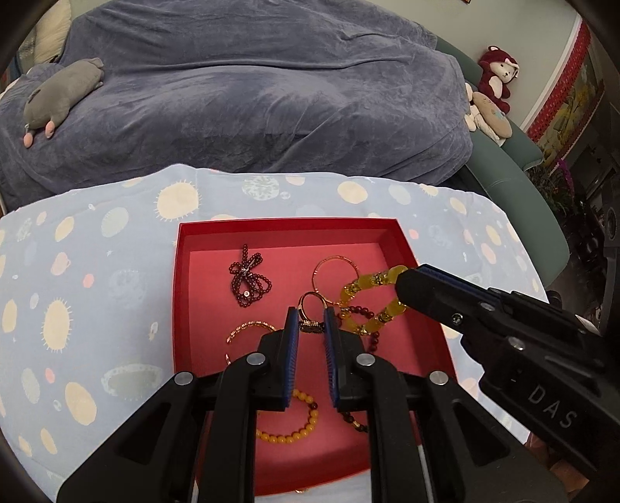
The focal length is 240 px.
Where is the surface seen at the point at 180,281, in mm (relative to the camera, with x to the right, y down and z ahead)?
(-116, 26, 189)

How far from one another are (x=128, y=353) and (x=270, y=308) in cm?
15.6

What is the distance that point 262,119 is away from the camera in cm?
62.2

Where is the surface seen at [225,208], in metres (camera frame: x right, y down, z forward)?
(-0.107, -0.054, 0.286)

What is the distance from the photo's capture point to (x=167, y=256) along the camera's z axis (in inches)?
9.11

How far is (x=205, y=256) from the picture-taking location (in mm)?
241

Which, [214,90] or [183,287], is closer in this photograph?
[183,287]

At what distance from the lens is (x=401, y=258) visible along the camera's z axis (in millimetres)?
267

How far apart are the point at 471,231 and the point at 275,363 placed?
464 millimetres

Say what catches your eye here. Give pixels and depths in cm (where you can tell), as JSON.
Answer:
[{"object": "dark bead necklace", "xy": [248, 280]}, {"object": "blue-covered sofa", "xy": [252, 96], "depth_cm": 59.5}, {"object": "gold ring", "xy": [312, 305]}, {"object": "yellow bead bracelet", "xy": [368, 302]}, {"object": "red tray", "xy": [186, 271], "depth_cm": 21.6}]

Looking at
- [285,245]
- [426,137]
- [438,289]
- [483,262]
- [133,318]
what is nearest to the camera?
[438,289]

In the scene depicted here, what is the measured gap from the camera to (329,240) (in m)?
0.280

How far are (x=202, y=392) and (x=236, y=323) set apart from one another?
154 mm

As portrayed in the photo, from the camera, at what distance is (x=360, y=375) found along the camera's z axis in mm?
72

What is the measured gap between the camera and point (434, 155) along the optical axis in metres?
0.889

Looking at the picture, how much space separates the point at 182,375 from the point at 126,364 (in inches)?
6.88

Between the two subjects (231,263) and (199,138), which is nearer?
(231,263)

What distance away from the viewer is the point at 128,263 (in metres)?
0.212
